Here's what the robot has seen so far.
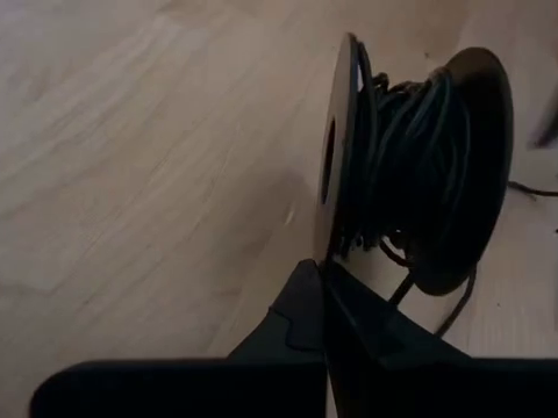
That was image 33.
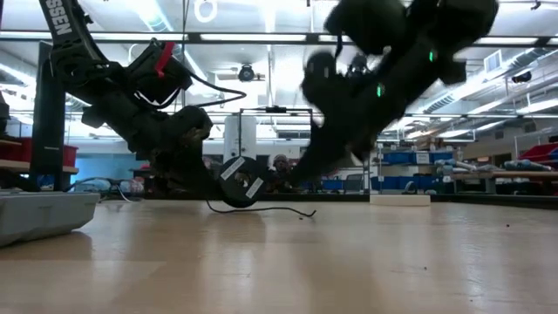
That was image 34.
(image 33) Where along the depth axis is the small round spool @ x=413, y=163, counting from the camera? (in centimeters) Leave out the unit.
9.3

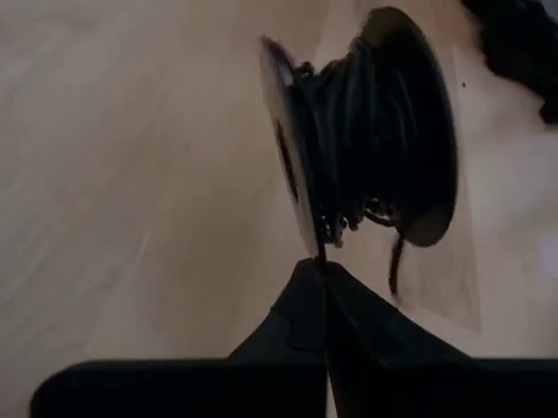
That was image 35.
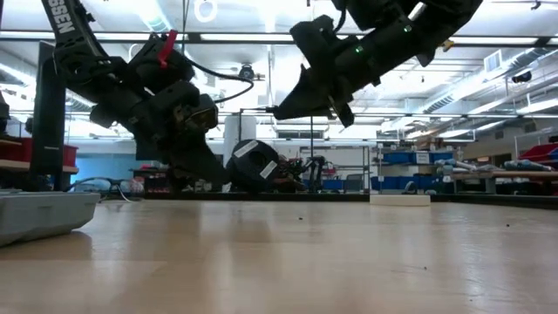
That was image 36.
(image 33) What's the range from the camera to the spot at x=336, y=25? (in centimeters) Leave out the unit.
19.8

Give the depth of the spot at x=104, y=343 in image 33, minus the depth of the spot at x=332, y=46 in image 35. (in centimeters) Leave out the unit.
-15.7

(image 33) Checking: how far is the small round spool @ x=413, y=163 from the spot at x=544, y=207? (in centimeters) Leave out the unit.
15.3

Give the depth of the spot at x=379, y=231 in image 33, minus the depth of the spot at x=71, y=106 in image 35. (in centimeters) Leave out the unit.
-4.7

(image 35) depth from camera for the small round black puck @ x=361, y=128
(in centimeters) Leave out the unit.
10.0

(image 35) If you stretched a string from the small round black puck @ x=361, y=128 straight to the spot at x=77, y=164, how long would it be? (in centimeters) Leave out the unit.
10.2

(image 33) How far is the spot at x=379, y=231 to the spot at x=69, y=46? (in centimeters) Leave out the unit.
12.4

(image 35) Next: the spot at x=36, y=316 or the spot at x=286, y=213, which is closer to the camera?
spot at x=36, y=316

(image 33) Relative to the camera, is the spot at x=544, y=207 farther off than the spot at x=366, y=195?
Yes

